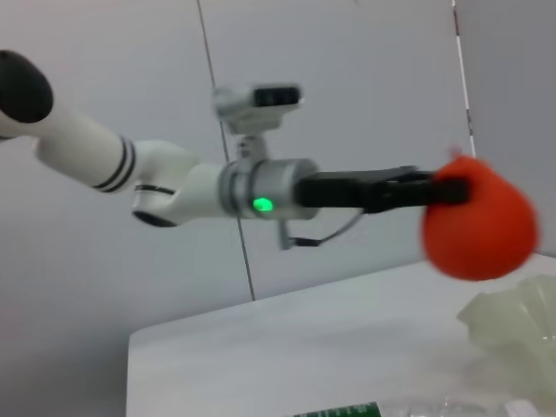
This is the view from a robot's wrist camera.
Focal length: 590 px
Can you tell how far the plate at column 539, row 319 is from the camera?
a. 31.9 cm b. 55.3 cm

b

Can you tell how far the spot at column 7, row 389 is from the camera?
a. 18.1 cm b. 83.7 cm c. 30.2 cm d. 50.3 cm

b

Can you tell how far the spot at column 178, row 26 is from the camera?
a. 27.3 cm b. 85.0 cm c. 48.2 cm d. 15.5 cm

b

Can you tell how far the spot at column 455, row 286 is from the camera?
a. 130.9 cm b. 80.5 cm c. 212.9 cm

b

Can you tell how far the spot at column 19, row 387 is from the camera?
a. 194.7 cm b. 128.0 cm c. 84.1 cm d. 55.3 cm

c

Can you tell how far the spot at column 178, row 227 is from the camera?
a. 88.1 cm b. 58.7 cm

a

